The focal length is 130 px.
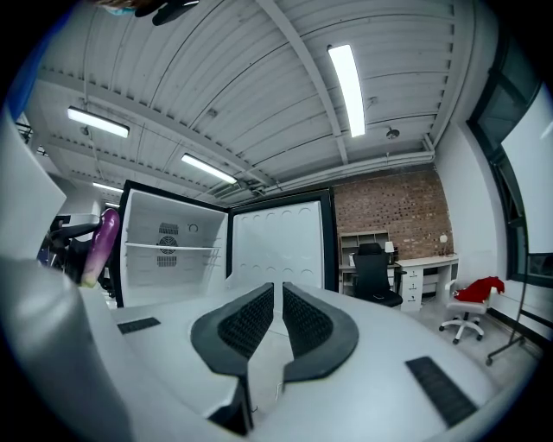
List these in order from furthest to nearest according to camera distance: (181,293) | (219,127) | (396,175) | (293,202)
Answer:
(396,175), (219,127), (181,293), (293,202)

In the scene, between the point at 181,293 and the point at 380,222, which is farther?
the point at 380,222

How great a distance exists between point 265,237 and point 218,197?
13.144 ft

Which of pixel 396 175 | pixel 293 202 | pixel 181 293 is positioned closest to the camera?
pixel 293 202

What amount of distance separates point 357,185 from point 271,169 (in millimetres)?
1944

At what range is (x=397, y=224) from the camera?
194.3 cm

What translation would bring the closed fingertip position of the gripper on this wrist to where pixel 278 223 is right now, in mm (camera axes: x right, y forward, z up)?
(6, 315, 42)

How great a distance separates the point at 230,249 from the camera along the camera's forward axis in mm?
498

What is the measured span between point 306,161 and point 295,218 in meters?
2.650

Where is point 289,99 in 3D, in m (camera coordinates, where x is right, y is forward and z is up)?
(0.141, 1.323, 1.547)

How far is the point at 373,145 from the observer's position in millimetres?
1939

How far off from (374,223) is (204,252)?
271.4 centimetres

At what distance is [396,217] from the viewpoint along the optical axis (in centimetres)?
197.7

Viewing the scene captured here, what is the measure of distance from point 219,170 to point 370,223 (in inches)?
121.96

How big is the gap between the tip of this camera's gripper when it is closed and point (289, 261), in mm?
287

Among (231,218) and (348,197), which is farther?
(348,197)

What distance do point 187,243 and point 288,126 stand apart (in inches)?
81.47

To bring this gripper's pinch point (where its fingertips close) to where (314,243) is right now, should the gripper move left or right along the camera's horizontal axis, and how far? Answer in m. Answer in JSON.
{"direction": "right", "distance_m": 0.107}

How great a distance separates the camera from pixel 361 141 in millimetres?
1901

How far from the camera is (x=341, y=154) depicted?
211.5 centimetres

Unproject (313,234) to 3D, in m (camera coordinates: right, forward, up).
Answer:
(0.097, 0.360, -0.041)

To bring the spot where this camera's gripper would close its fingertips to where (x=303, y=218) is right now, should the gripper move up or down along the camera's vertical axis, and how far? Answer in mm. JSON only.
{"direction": "up", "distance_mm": 56}

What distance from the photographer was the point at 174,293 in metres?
0.461

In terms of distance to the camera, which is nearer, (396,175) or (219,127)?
(219,127)

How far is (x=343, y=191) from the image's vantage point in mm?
2587

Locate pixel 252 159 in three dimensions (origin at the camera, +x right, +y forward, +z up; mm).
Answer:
(-553, 2590, 1285)

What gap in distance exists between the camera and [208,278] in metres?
0.554
